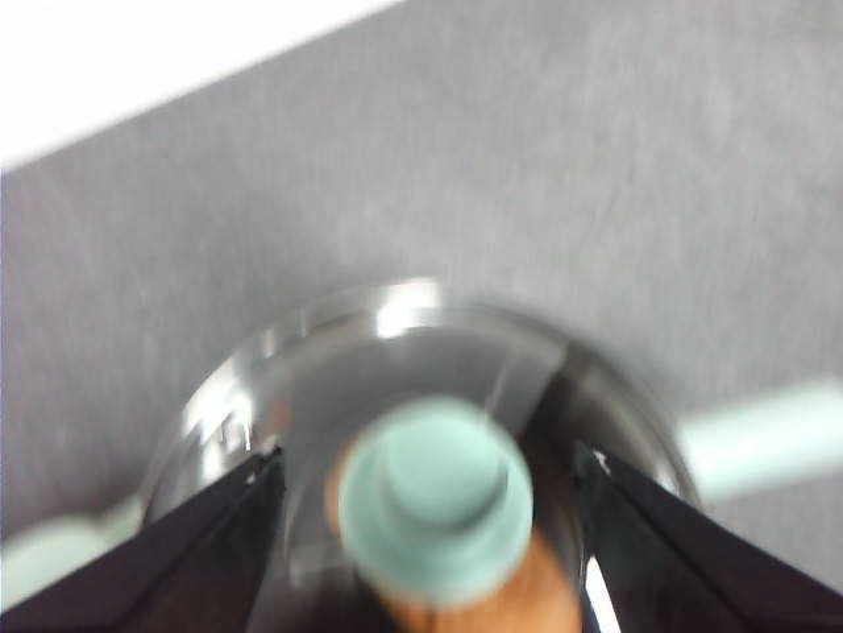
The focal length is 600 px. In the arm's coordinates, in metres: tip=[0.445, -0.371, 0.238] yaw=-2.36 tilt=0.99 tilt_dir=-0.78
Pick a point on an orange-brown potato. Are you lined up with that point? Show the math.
Orange-brown potato: pixel (507, 598)
Where the gripper would land if lowered straight down: (437, 482)
Offset right in the image ≈ 0.019 m
Offset up in the image ≈ -0.012 m
Image right, in the arm's axes = (cos(yaw), sin(yaw)) = (cos(-2.36), sin(-2.36)) = (-0.710, -0.704)
Image up, in the arm's axes = (-sin(yaw), cos(yaw)) = (0.704, -0.710)
Move = offset right × image right + offset up × image up = 0.019 × (-0.710, -0.704) + (-0.012) × (0.704, -0.710) = (-0.022, -0.005) m
Goal = tip + move = (0.445, -0.371) + (-0.022, -0.005) = (0.423, -0.376) m
Length of the move = √((-0.022)² + (-0.005)²) = 0.023 m
Lined up (within 0.02 m)? 0.023 ≥ 0.02, so no
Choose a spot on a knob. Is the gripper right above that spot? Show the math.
Knob: pixel (435, 499)
Where the gripper would land if lowered straight down: (437, 482)
Offset right in the image ≈ -0.001 m
Offset up in the image ≈ -0.004 m
Image right, in the arm's axes = (cos(yaw), sin(yaw)) = (cos(-2.36), sin(-2.36)) = (-0.710, -0.704)
Image up, in the arm's axes = (-sin(yaw), cos(yaw)) = (0.704, -0.710)
Move = offset right × image right + offset up × image up = -0.001 × (-0.710, -0.704) + (-0.004) × (0.704, -0.710) = (-0.002, 0.004) m
Goal = tip + move = (0.445, -0.371) + (-0.002, 0.004) = (0.443, -0.367) m
Length of the move = √((-0.002)² + 0.004²) = 0.004 m
Lined up (within 0.02 m)? 0.004 < 0.02, so yes
